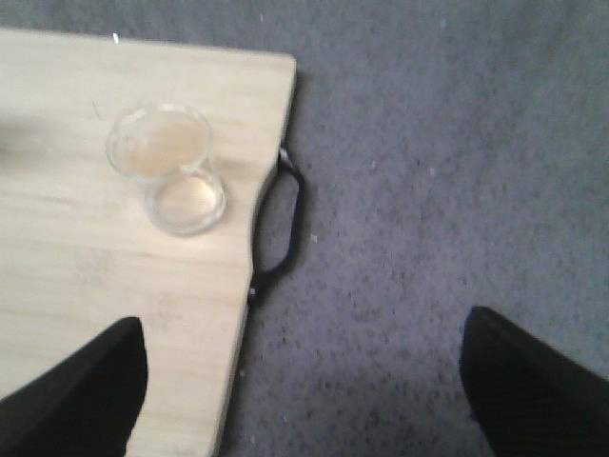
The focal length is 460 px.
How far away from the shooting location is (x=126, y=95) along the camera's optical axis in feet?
1.030

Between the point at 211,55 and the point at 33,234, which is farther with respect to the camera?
the point at 211,55

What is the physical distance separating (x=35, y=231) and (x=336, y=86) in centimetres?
21.9

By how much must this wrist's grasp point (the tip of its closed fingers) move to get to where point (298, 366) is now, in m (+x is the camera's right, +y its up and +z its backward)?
(-0.006, -0.045, -0.125)

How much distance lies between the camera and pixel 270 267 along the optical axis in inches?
10.63

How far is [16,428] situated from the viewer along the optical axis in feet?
0.227

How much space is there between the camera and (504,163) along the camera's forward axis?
311 mm

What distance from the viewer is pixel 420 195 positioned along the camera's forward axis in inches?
11.70

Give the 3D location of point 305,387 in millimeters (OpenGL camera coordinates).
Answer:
(-1, -86, -237)

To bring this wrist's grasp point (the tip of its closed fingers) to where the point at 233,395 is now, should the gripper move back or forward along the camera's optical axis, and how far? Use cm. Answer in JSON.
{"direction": "forward", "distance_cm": 11.8}

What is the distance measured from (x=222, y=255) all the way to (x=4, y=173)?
14.6 centimetres

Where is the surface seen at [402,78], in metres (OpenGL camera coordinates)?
(0.071, 0.105, -0.351)

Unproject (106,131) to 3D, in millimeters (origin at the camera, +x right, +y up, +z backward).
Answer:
(-128, 55, -298)

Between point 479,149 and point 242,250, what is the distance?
17.6 cm

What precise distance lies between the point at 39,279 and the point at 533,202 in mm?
289

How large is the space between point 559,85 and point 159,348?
32.7 cm

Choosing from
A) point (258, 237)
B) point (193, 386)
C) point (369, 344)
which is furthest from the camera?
point (258, 237)

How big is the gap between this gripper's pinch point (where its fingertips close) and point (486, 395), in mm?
42

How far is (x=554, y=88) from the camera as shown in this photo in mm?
347

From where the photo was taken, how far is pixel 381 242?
0.919 ft

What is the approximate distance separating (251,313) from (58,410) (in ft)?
0.597

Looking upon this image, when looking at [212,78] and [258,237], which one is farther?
[212,78]

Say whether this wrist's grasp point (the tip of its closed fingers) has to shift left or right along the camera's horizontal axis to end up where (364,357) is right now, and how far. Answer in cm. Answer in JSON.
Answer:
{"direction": "right", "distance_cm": 2.9}

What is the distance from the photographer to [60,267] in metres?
0.249

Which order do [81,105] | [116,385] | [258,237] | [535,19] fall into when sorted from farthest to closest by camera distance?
[535,19]
[81,105]
[258,237]
[116,385]

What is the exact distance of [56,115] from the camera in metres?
0.305
